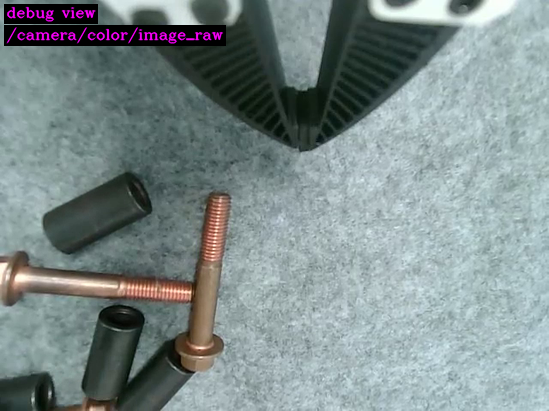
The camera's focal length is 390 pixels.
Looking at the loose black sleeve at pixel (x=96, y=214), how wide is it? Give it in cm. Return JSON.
{"result_cm": 1.7}

